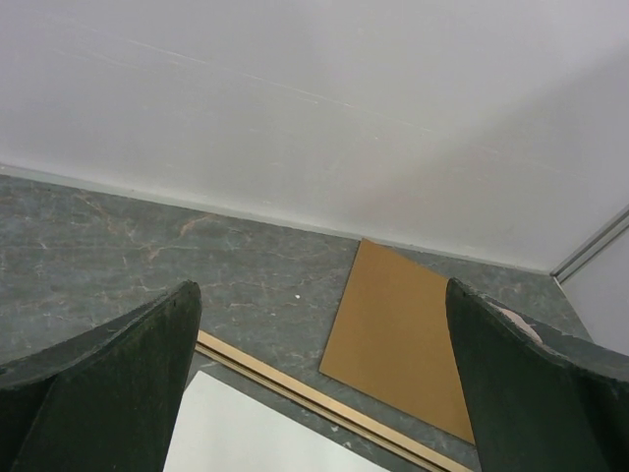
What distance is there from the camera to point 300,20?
21.53 inches

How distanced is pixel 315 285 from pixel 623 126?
596 millimetres

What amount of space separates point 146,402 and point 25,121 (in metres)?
0.655

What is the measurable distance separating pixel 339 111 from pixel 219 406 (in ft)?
1.447

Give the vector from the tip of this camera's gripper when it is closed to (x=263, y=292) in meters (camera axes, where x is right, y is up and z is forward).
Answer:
(-0.079, -0.066, 0.495)

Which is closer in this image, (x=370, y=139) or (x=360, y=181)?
(x=370, y=139)

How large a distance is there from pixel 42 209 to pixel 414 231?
63.1 centimetres

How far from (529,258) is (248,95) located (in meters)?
0.710

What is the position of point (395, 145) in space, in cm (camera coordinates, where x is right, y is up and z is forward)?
(13.4, 15.0, 69.6)

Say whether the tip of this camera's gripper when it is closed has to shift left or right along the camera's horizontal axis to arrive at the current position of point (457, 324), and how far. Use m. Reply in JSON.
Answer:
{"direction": "right", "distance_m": 0.043}

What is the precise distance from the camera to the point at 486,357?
0.110 m

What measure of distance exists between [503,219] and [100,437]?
0.876 m

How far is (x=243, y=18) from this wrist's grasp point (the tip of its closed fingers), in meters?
0.498

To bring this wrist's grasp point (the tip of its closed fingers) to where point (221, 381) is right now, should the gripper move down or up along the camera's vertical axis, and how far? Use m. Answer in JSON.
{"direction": "down", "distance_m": 0.159}

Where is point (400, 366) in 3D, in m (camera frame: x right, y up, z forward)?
(0.130, -0.196, 0.634)

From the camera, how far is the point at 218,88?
1.975ft

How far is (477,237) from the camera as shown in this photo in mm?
873

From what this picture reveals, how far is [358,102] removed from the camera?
63.6cm

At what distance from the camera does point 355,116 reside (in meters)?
0.652

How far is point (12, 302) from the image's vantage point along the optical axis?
19.99 inches

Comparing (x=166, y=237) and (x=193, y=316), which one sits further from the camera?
(x=166, y=237)

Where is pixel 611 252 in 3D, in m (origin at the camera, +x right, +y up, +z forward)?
(0.639, -0.035, 0.886)

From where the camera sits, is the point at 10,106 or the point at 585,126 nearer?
the point at 10,106

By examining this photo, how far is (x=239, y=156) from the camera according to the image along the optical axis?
684 millimetres

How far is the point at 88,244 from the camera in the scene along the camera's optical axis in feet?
1.956

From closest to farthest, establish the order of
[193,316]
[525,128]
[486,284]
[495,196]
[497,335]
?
1. [497,335]
2. [193,316]
3. [525,128]
4. [495,196]
5. [486,284]

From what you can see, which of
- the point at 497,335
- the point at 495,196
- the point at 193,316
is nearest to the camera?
the point at 497,335
